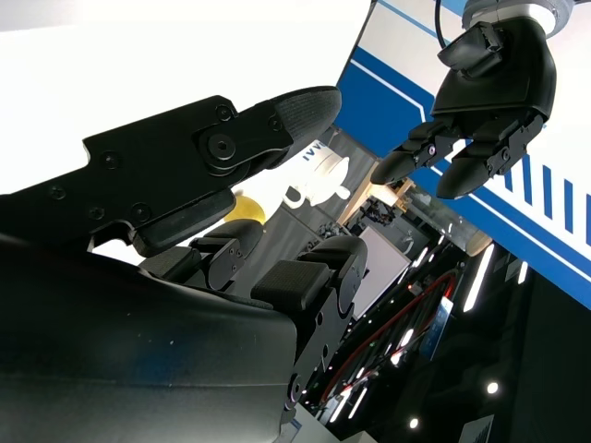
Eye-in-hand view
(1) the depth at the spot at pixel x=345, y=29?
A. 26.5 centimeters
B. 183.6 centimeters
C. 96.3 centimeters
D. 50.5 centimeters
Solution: D. 50.5 centimeters
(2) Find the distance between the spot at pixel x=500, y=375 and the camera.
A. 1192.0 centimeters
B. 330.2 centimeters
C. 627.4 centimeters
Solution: B. 330.2 centimeters
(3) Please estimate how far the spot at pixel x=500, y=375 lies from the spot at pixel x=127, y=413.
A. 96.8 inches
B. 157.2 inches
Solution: B. 157.2 inches
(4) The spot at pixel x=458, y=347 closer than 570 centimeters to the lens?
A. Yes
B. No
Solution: A. Yes
